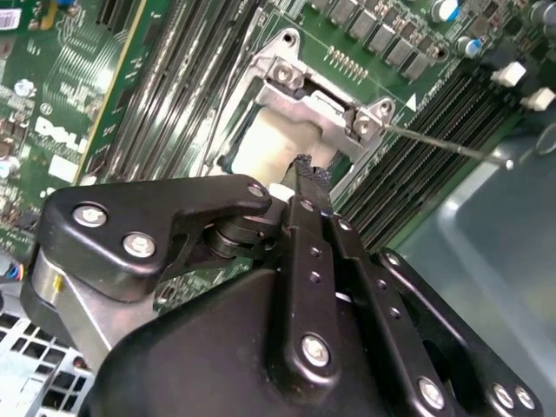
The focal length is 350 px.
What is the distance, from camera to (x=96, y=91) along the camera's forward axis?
0.526 feet

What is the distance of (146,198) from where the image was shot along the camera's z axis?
0.083m

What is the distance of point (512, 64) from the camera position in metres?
0.141

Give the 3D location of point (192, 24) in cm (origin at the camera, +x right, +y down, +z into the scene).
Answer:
(-3.6, -7.7, 14.5)

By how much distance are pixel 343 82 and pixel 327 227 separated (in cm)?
7.6

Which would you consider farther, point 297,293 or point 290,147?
point 290,147

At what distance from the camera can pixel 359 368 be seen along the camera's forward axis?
7.3 cm

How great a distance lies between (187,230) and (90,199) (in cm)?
2.7

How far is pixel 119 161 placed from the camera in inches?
6.82

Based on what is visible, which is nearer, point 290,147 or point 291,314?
point 291,314

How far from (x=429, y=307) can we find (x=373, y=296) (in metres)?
0.028

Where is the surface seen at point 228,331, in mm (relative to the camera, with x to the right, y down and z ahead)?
(-9, 24, 65)

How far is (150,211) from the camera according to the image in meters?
0.080

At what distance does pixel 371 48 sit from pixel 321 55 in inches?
0.86

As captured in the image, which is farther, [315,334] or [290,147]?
[290,147]

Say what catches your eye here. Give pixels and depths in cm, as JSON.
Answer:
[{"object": "silvery cpu cover", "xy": [317, 104], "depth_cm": 15.4}, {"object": "pale cpu", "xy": [261, 152], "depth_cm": 16.8}, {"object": "thin locking lever rod", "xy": [443, 143], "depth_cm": 12.5}]

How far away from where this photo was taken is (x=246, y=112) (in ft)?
0.537

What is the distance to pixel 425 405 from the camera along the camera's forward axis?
2.42 inches
